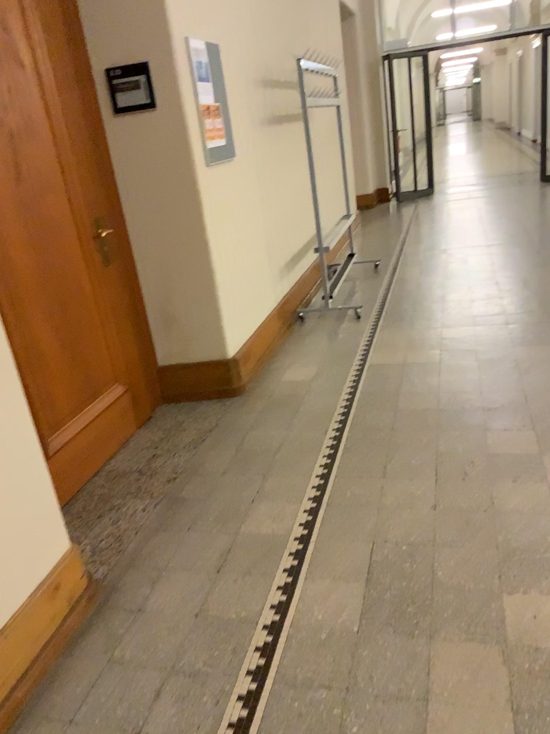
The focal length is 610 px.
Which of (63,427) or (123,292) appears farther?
(123,292)

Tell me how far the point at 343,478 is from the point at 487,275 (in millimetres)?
3084

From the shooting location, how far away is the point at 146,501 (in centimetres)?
254

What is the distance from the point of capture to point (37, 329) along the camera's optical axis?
2484 mm

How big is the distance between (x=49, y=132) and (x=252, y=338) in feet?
5.61

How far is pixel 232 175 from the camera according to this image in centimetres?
353

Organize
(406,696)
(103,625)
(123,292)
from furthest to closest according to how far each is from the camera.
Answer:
(123,292)
(103,625)
(406,696)

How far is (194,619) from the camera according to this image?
1.88 meters

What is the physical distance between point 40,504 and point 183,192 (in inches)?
71.4

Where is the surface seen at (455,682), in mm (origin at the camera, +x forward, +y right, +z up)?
(1554, 463, -823)

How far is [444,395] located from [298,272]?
207 cm

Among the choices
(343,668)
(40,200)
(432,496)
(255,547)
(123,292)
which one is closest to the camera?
(343,668)

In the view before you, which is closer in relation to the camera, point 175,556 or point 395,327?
point 175,556

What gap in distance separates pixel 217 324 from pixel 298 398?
598 mm

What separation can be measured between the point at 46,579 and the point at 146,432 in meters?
1.33

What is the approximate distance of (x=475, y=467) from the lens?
245 cm

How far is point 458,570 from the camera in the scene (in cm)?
192

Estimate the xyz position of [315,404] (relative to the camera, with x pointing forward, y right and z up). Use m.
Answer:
(3.20, 0.22, -0.24)

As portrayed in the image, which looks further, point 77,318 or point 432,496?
point 77,318

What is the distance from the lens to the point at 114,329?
305cm

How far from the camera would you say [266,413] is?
10.4 feet

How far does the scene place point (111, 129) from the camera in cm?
302

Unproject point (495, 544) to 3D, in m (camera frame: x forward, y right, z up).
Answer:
(2.00, 0.73, -0.61)
